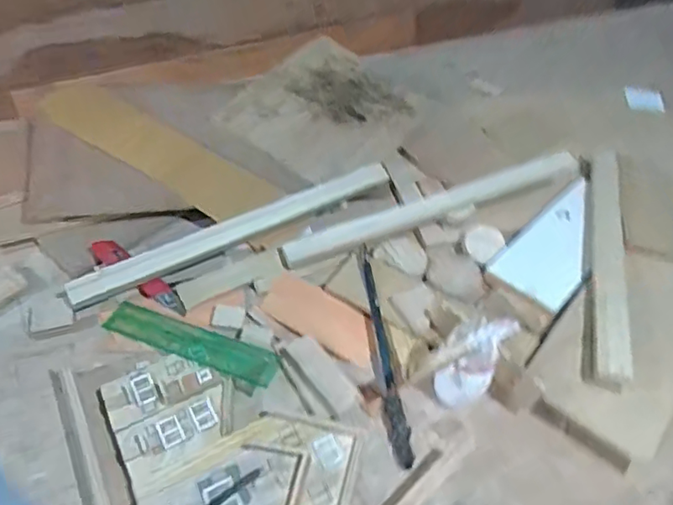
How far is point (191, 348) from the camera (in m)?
0.715
